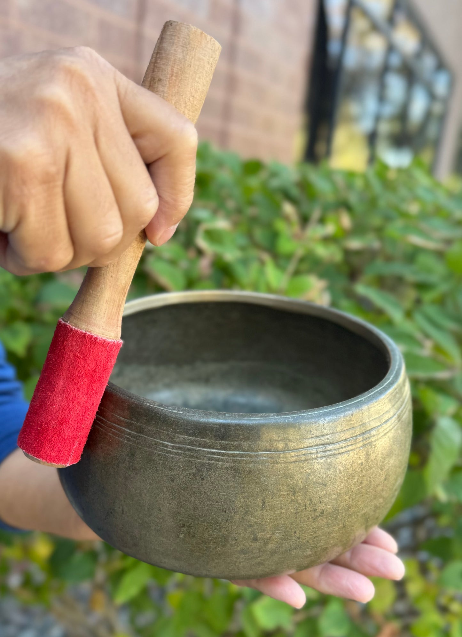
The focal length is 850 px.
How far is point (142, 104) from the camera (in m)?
0.308
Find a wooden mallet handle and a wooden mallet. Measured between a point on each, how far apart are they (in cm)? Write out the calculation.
Wooden mallet handle: at (188, 97), depth ≈ 34.1 cm
Wooden mallet: at (110, 282), depth ≈ 34.5 cm
Offset across the image ≈ 8.1 cm
Depth offset = 34.5 − 34.1 = 0.4 cm
Straight-line distance = √(offset across the image² + depth offset²) = √(8.1² + 0.4²) = 8.1 cm
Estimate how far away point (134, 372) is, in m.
0.481
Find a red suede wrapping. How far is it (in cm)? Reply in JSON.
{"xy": [67, 394], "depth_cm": 34.1}
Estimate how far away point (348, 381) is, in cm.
47.6
